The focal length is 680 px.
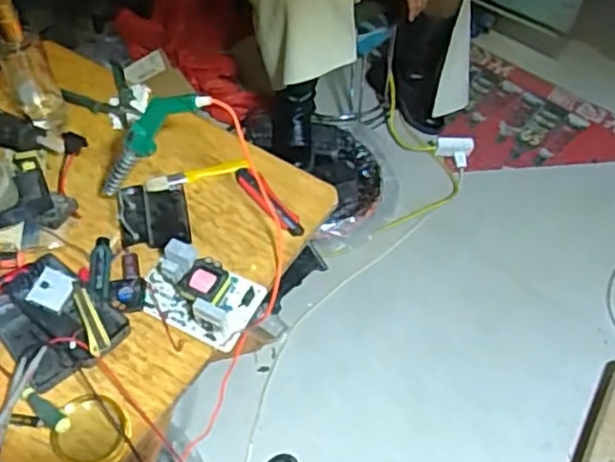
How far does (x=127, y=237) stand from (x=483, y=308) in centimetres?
88.7

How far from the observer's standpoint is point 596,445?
50.45 inches

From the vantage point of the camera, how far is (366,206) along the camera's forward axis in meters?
1.619

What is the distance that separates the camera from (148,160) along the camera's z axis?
3.534ft

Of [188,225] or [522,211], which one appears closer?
[188,225]

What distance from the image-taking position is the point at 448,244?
1634mm

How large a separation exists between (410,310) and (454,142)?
0.478 meters

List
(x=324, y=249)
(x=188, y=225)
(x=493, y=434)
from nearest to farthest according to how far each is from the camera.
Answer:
(x=188, y=225) < (x=493, y=434) < (x=324, y=249)

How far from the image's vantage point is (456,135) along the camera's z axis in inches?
69.33

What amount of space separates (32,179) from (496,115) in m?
1.260

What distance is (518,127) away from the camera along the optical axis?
5.976ft

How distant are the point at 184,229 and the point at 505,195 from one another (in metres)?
1.000

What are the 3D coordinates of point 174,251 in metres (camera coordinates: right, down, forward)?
(-0.183, 0.028, 0.921)

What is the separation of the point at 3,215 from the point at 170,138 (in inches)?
11.22

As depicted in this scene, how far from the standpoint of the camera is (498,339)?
59.45 inches

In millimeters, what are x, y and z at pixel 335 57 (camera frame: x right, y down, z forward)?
(55, -347, 1355)

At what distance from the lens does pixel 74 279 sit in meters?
0.916

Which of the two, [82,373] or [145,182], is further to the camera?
[145,182]

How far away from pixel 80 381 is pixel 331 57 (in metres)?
0.805

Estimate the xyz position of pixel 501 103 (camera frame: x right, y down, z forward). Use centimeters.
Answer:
(53.0, -34.9, 186.8)

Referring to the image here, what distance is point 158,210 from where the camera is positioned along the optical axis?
3.347 feet

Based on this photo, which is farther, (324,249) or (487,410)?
(324,249)

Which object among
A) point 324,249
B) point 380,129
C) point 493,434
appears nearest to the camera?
point 493,434
